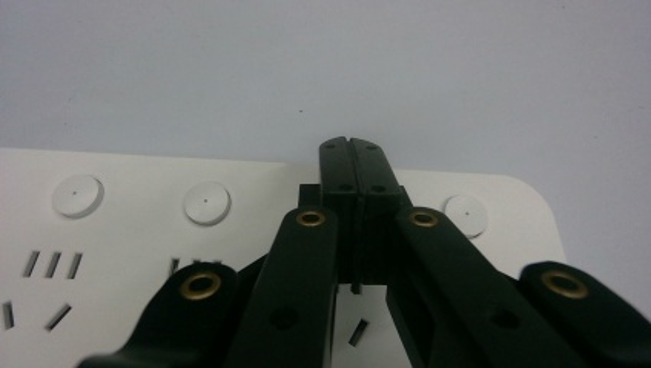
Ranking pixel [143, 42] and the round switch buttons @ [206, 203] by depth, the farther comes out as pixel [143, 42].
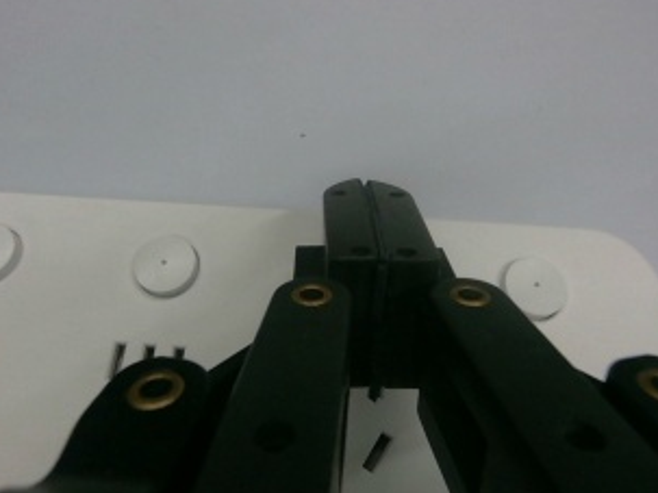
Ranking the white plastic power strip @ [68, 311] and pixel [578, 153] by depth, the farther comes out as pixel [578, 153].
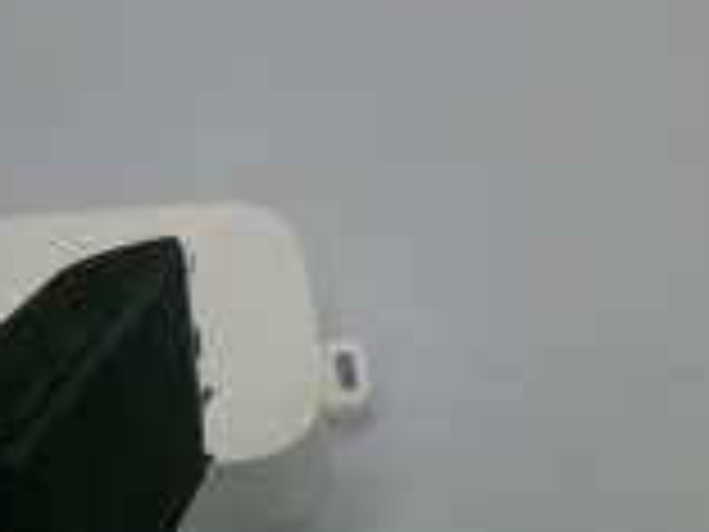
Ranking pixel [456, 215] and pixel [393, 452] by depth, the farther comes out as pixel [456, 215].
